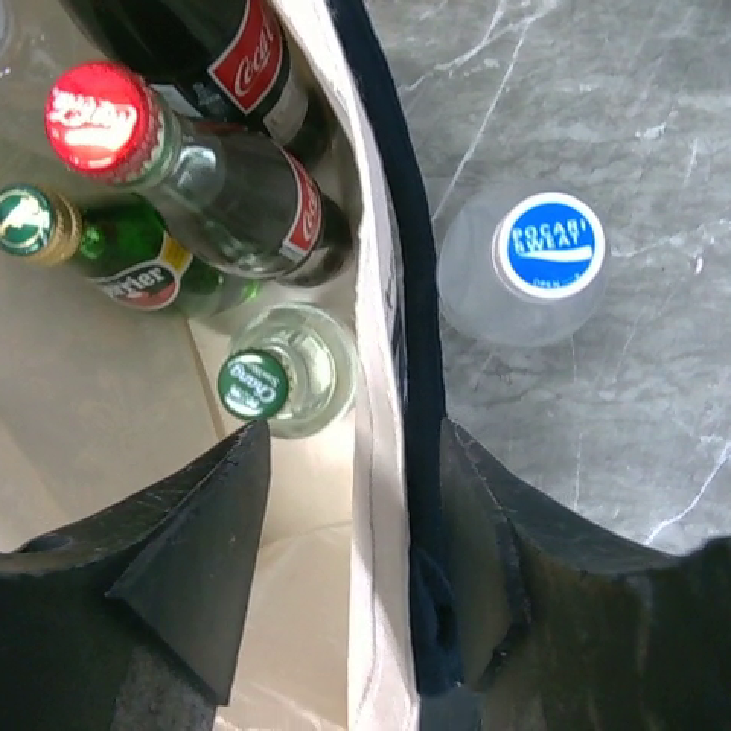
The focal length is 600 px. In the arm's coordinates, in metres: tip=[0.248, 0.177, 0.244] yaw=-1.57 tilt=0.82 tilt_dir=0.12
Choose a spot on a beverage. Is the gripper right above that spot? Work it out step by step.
Beverage: at (241, 204)
Going straight down, the gripper lands at: (351, 436)
Error right in the image ≈ -0.047 m
Error up in the image ≈ 0.069 m
Image right, in the arm's axes = (cos(yaw), sin(yaw)) = (cos(-1.57), sin(-1.57)) = (0.001, -1.000)
Image up, in the arm's axes = (-sin(yaw), cos(yaw)) = (1.000, 0.001)
Move = error right × image right + error up × image up = -0.047 × (0.001, -1.000) + 0.069 × (1.000, 0.001) = (0.069, 0.047) m
Target = tip + move = (0.248, 0.177) + (0.069, 0.047) = (0.317, 0.224) m
Length of the move = √(0.069² + 0.047²) = 0.083 m
Lined up (within 0.02 m)? 0.083 ≥ 0.02, so no
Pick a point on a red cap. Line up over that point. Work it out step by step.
Red cap: at (105, 125)
Going straight down, the gripper lands at: (351, 436)
Error right in the image ≈ -0.056 m
Error up in the image ≈ 0.074 m
Image right, in the arm's axes = (cos(yaw), sin(yaw)) = (cos(-1.57), sin(-1.57)) = (0.001, -1.000)
Image up, in the arm's axes = (-sin(yaw), cos(yaw)) = (1.000, 0.001)
Move = error right × image right + error up × image up = -0.056 × (0.001, -1.000) + 0.074 × (1.000, 0.001) = (0.074, 0.056) m
Target = tip + move = (0.248, 0.177) + (0.074, 0.056) = (0.322, 0.233) m
Length of the move = √(0.074² + 0.056²) = 0.093 m
Lined up before moving (within 0.02 m)? 0.093 ≥ 0.02, so no
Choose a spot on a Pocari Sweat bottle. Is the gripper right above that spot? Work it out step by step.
Pocari Sweat bottle: at (524, 247)
Going straight down, the gripper lands at: (351, 436)
Error right in the image ≈ 0.044 m
Error up in the image ≈ 0.050 m
Image right, in the arm's axes = (cos(yaw), sin(yaw)) = (cos(-1.57), sin(-1.57)) = (0.001, -1.000)
Image up, in the arm's axes = (-sin(yaw), cos(yaw)) = (1.000, 0.001)
Move = error right × image right + error up × image up = 0.044 × (0.001, -1.000) + 0.050 × (1.000, 0.001) = (0.050, -0.044) m
Target = tip + move = (0.248, 0.177) + (0.050, -0.044) = (0.298, 0.133) m
Length of the move = √(0.050² + (-0.044)²) = 0.067 m
Lined up (within 0.02 m)? 0.067 ≥ 0.02, so no
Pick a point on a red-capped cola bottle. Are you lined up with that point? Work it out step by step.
Red-capped cola bottle: at (213, 57)
Going straight down, the gripper lands at: (351, 436)
Error right in the image ≈ -0.061 m
Error up in the image ≈ 0.123 m
Image right, in the arm's axes = (cos(yaw), sin(yaw)) = (cos(-1.57), sin(-1.57)) = (0.001, -1.000)
Image up, in the arm's axes = (-sin(yaw), cos(yaw)) = (1.000, 0.001)
Move = error right × image right + error up × image up = -0.061 × (0.001, -1.000) + 0.123 × (1.000, 0.001) = (0.123, 0.061) m
Target = tip + move = (0.248, 0.177) + (0.123, 0.061) = (0.371, 0.238) m
Length of the move = √(0.123² + 0.061²) = 0.137 m
Lined up (within 0.02 m)? 0.137 ≥ 0.02, so no
